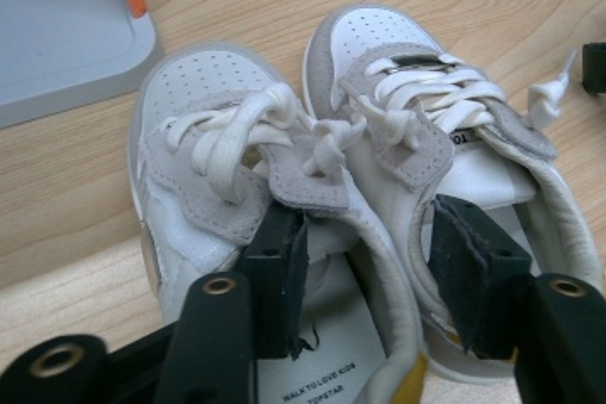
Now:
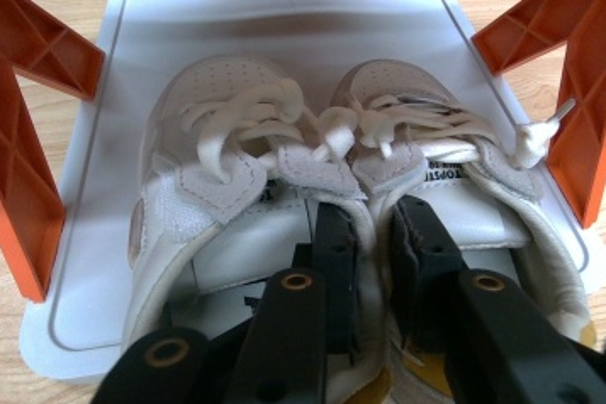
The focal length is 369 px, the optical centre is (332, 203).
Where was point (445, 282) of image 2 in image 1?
on the gripper
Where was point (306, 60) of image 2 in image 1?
out of view
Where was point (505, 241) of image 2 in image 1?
moved
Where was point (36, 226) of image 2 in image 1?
out of view
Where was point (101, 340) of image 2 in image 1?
out of view
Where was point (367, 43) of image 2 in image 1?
out of view
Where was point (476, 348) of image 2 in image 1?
on the gripper
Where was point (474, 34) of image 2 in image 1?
out of view
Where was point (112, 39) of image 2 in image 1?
out of view
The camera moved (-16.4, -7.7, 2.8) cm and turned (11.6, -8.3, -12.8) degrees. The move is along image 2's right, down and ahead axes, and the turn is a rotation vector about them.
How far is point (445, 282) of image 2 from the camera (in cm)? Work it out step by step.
Same point in image 1: it moves with the camera, so can't triangulate
Estimated depth ≈ 7.5 cm
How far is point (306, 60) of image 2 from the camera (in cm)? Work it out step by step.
Same point in image 1: out of view, so can't triangulate
Estimated depth ≈ 22.6 cm
